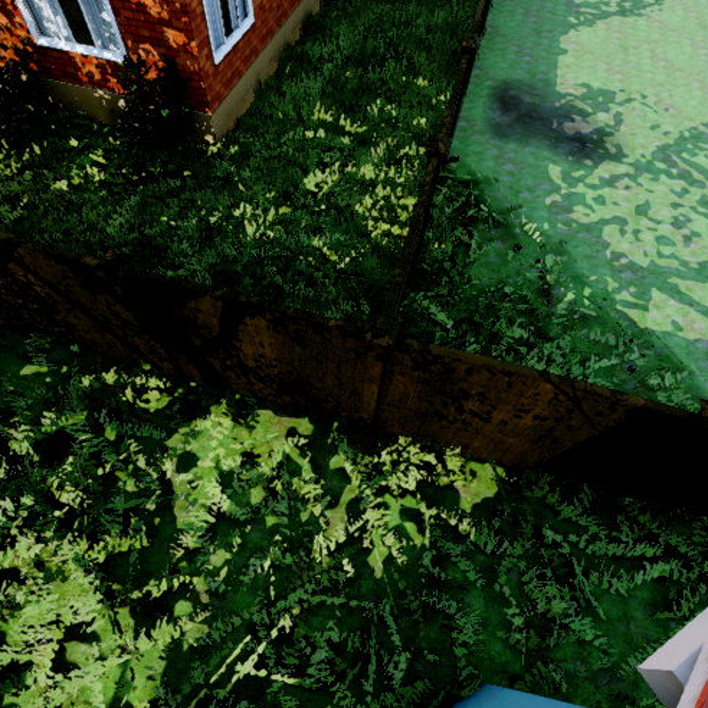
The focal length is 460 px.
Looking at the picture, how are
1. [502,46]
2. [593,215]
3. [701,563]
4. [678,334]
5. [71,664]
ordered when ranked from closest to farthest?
[71,664]
[701,563]
[678,334]
[593,215]
[502,46]

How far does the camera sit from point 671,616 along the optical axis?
18.3 ft

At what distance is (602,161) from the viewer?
10739 millimetres

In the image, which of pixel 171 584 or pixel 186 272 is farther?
pixel 186 272

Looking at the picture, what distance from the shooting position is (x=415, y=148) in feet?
33.8

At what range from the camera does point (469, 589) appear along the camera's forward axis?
5.70 metres

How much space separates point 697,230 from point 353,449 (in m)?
8.70

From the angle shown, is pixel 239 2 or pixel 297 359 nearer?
pixel 297 359

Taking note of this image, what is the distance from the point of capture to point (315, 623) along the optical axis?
544cm

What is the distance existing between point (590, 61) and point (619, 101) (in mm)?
2029

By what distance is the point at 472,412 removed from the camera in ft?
18.4

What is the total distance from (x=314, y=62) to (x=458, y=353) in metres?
10.6

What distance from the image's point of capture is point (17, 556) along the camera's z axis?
574 cm

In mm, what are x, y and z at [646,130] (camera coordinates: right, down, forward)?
(7268, -5525, 11542)

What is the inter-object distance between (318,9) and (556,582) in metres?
15.9

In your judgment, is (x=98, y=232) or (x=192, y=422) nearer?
(x=192, y=422)

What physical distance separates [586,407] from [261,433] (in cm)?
425

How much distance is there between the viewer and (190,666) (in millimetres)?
5179

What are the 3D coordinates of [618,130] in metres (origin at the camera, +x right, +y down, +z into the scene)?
(6.51, -5.49, 11.48)

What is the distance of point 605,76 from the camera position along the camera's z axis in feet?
42.1

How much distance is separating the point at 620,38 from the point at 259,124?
11589 mm

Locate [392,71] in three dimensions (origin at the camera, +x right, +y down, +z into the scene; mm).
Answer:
(982, -7216, 12035)

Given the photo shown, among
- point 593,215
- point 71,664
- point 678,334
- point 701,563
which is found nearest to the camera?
point 71,664
